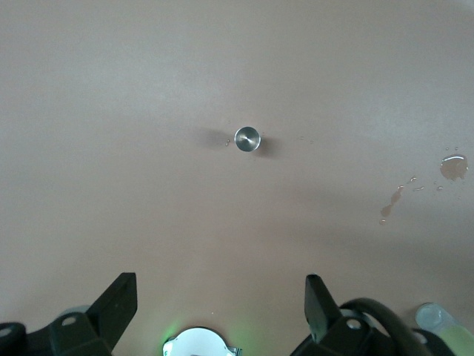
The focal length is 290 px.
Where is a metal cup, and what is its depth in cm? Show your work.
Position in the image: (247, 139)
Edge pixels: (238, 130), (256, 149)
Span in the image = sqrt((256 - 238)^2 + (149 - 130)^2) = 26 px
Real span: about 5.3 cm
Depth = focal length * real span / span in the image = 290 * 5.3 / 26 = 59.1 cm
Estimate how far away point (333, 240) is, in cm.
68.9
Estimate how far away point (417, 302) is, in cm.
70.9
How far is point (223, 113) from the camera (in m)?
0.646
